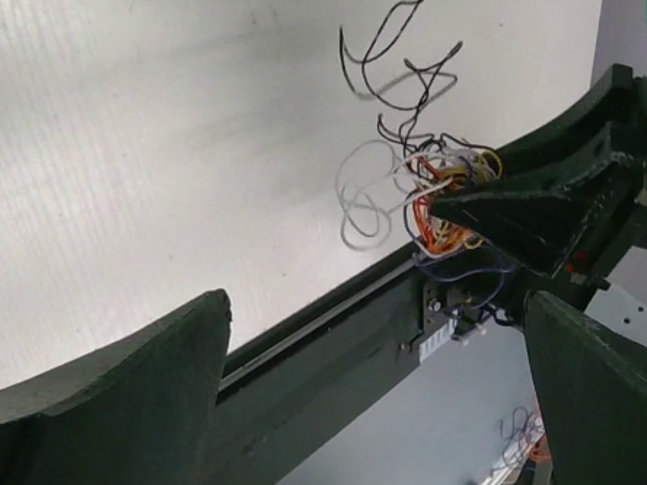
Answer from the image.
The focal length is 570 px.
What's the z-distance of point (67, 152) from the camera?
31.6 cm.
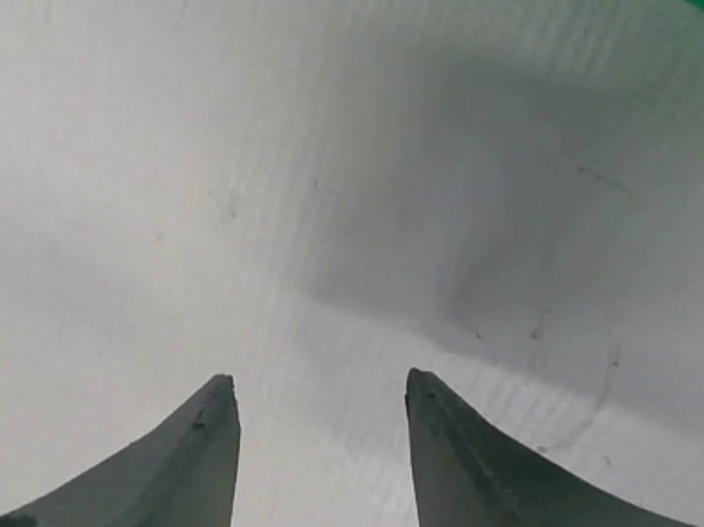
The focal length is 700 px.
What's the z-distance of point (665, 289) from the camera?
14.0 cm.
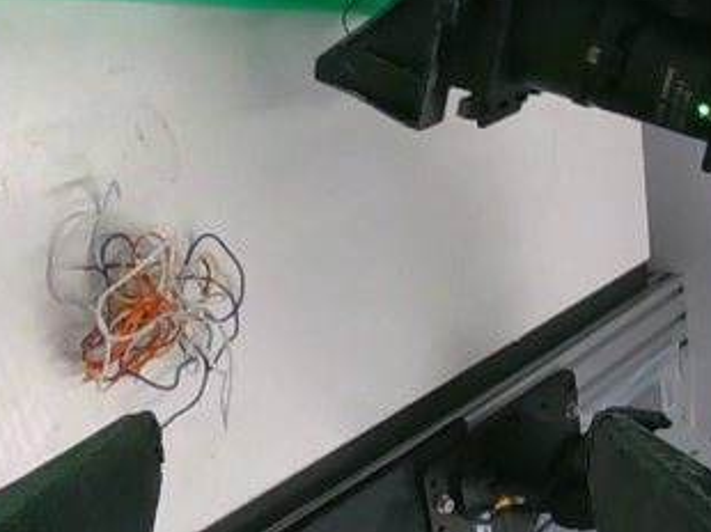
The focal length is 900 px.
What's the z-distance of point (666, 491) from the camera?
10.6 cm.
